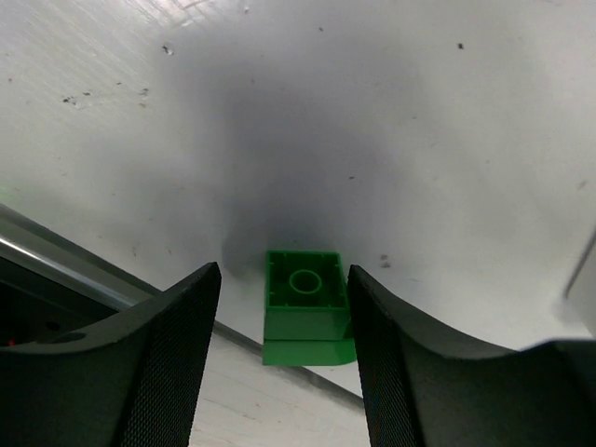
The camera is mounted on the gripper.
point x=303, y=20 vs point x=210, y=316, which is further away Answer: Point x=210, y=316 is further.
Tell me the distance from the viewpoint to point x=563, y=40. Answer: Around 10.8 cm.
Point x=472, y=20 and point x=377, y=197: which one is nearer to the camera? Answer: Pretty sure it's point x=472, y=20.
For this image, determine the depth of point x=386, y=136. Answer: Roughly 12.5 cm.
